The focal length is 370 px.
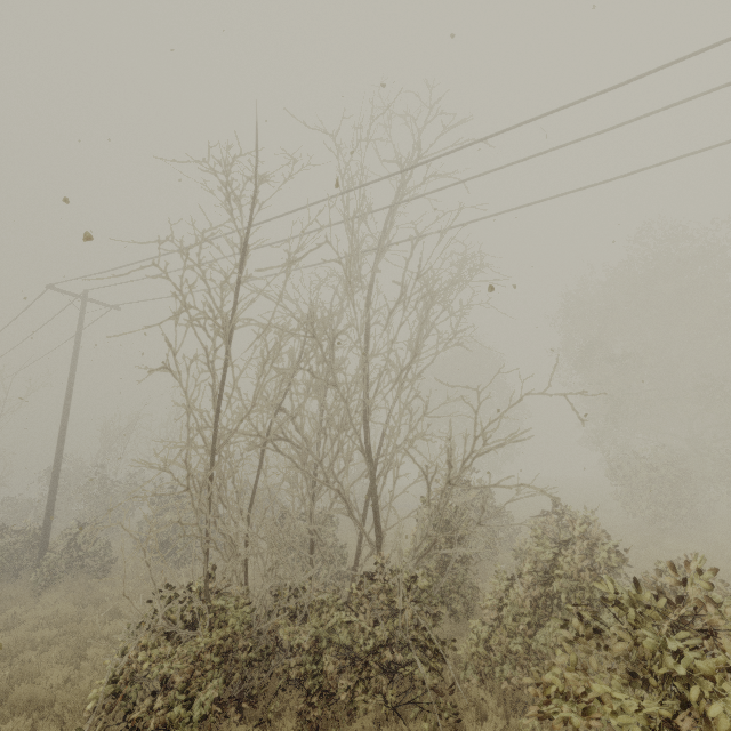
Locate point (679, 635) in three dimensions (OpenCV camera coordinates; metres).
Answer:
(2.81, 2.42, 3.28)

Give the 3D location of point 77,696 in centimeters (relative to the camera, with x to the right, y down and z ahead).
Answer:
(-532, 610, 674)

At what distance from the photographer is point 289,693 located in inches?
266

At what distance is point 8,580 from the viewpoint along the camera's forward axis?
47.7ft

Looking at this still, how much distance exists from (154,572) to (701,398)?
92.3 ft

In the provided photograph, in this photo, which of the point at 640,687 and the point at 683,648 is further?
the point at 640,687

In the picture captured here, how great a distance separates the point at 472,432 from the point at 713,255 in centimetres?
2013

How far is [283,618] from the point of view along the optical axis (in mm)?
6809

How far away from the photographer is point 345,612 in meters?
6.80

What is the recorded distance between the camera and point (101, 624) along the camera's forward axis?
9.80m

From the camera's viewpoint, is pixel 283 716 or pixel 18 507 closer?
pixel 283 716

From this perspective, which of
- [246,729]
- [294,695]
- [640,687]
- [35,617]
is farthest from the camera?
[35,617]

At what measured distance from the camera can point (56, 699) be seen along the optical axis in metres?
6.93

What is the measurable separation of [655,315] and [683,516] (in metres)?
12.6

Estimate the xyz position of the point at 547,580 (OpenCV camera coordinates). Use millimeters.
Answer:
(3232, 3820, 6484)

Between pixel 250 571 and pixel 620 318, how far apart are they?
2930 centimetres

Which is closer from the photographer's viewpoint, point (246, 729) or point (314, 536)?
point (246, 729)

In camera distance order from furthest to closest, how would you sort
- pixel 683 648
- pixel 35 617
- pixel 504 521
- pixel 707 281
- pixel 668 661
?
1. pixel 707 281
2. pixel 504 521
3. pixel 35 617
4. pixel 683 648
5. pixel 668 661

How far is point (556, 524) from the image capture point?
10.5 meters

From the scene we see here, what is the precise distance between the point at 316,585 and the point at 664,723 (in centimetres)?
550

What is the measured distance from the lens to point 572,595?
6832 mm

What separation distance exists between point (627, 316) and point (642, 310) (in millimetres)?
2315
